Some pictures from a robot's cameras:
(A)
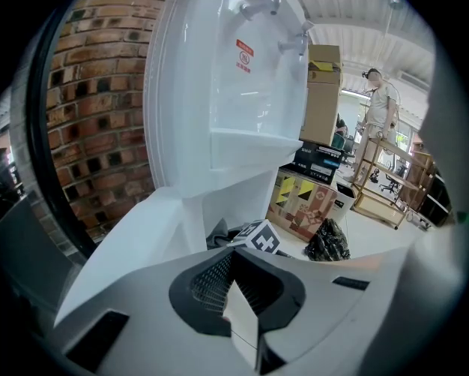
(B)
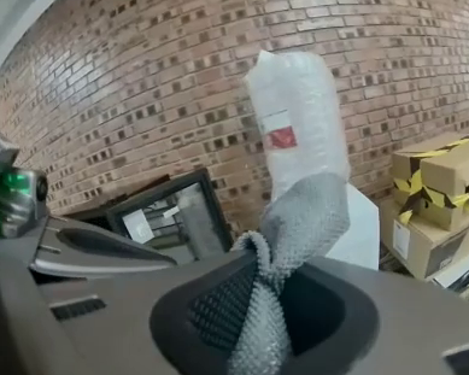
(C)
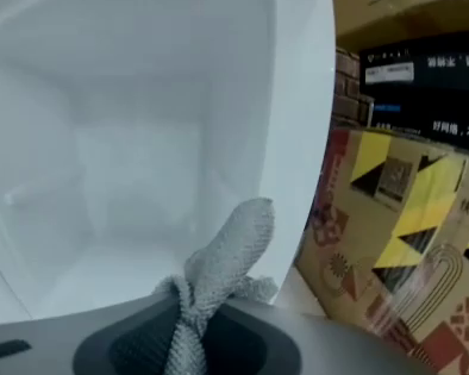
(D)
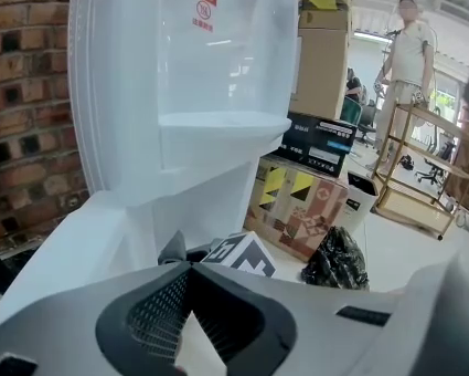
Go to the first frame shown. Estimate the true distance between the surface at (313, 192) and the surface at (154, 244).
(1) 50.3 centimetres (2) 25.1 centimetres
1
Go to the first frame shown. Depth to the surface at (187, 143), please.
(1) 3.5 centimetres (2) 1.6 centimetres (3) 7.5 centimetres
3
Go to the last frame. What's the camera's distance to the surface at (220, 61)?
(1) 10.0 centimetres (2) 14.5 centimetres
2
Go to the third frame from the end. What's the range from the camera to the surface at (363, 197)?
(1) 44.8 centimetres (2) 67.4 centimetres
1
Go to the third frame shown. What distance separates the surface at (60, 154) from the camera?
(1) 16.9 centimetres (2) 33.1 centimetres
1
